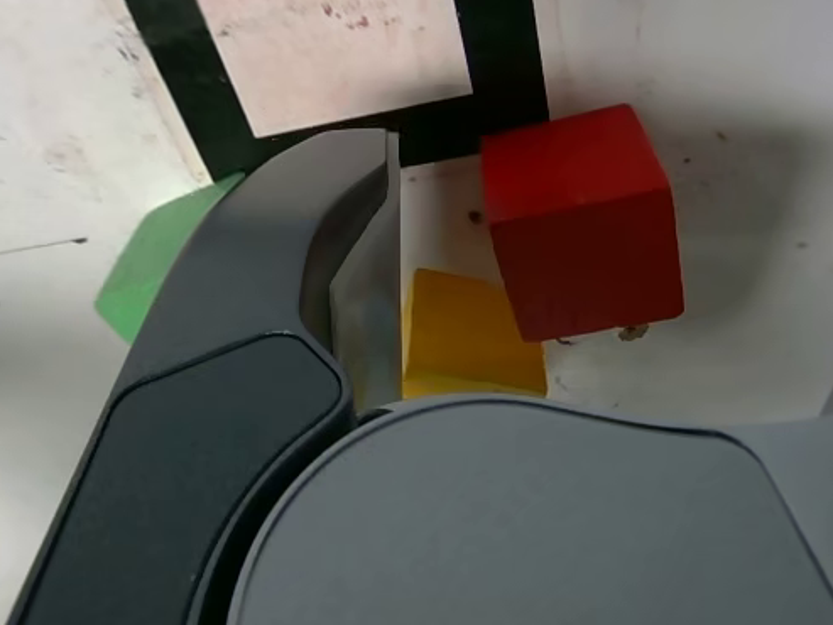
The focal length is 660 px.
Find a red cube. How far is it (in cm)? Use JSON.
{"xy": [580, 218], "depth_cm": 13.5}
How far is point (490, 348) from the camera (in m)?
0.184
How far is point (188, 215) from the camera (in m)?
0.183
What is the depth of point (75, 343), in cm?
24.1
